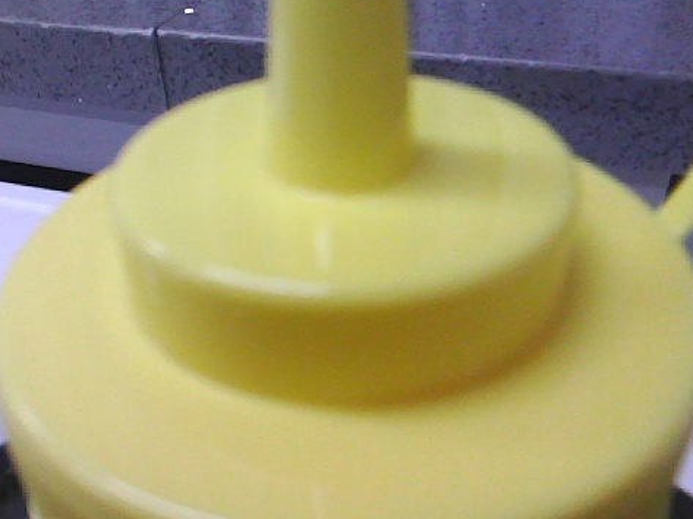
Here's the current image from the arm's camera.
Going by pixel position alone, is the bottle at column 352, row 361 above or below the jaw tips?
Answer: above
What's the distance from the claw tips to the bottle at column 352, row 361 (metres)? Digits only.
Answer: 0.075
